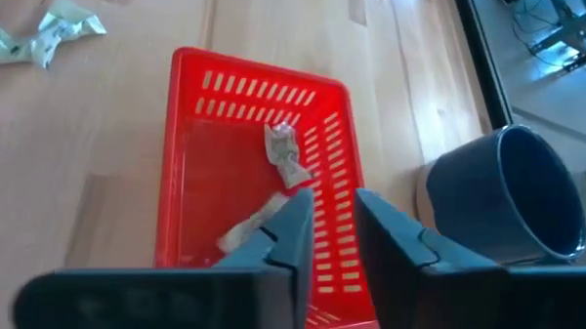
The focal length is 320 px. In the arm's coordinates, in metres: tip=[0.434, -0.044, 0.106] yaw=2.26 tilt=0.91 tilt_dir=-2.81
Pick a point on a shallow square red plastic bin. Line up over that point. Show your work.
Shallow square red plastic bin: at (232, 94)
Where the gripper would land: (251, 254)
Error right in the image ≈ -0.030 m
Error up in the image ≈ 0.092 m
Image right, in the arm's axes = (cos(yaw), sin(yaw)) = (cos(2.26), sin(2.26)) = (-0.636, 0.772)
Image up, in the arm's axes = (-sin(yaw), cos(yaw)) = (-0.772, -0.636)
Move = error right × image right + error up × image up = -0.030 × (-0.636, 0.772) + 0.092 × (-0.772, -0.636) = (-0.052, -0.082) m
Goal = tip + move = (0.434, -0.044) + (-0.052, -0.082) = (0.382, -0.126) m
Distance to move = √((-0.052)² + (-0.082)²) = 0.097 m
Lined up before the move (within 0.02 m)? 0.097 ≥ 0.02, so no
